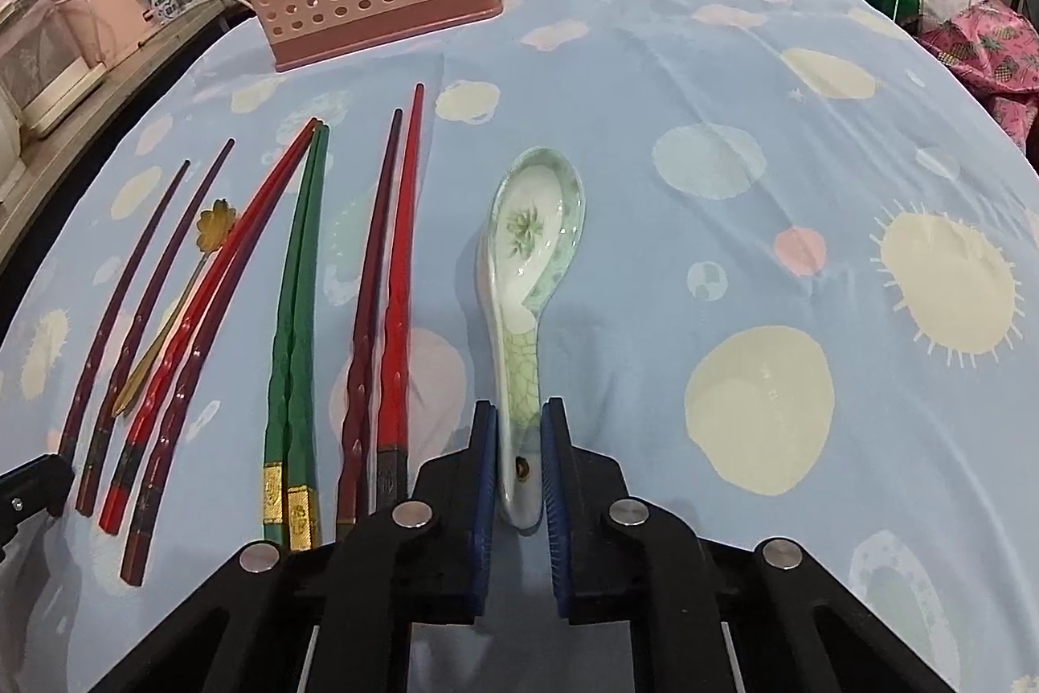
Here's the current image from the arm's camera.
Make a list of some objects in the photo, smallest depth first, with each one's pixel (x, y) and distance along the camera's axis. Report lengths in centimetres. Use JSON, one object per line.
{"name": "green chopstick", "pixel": [291, 518], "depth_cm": 11.9}
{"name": "red chopstick", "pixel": [352, 506], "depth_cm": 11.9}
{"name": "red chopstick", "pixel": [391, 473], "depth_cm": 12.5}
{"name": "gold metal spoon", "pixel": [214, 224], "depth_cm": 21.0}

